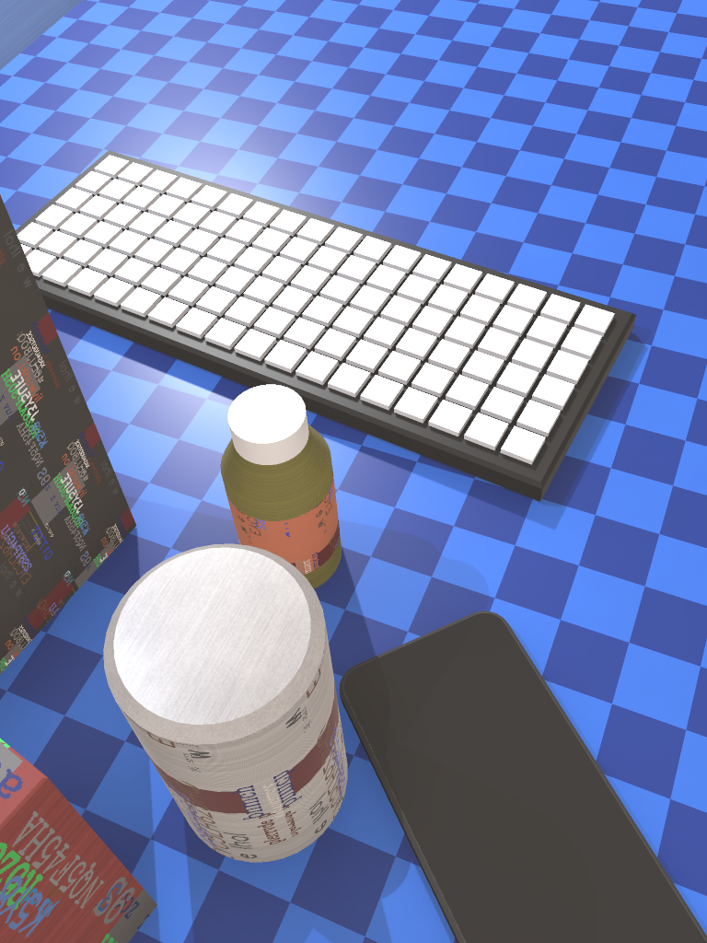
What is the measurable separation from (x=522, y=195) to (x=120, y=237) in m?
0.248

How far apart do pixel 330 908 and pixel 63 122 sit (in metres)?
0.556

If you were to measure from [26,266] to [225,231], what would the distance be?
0.249 meters

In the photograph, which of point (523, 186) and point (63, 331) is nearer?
point (63, 331)

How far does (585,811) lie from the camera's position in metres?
0.352

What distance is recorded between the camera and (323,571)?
0.420 m

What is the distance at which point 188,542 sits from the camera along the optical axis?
0.445 metres

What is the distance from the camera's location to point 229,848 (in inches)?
13.40

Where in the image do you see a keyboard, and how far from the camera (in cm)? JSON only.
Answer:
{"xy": [330, 316], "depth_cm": 50.9}

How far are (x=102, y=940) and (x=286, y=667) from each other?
13.2 centimetres

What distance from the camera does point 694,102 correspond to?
0.644 m

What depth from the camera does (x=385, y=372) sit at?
48.2 centimetres

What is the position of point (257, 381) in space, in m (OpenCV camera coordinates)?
(-0.050, -0.047, 0.493)

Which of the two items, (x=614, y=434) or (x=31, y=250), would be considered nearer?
(x=614, y=434)

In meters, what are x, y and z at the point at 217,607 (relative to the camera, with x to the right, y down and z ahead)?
(-0.040, 0.040, 0.282)

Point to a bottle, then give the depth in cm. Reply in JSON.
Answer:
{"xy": [282, 482], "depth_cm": 36.7}

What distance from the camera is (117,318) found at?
522 millimetres

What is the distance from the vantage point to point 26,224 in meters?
0.577

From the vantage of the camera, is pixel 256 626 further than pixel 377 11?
No
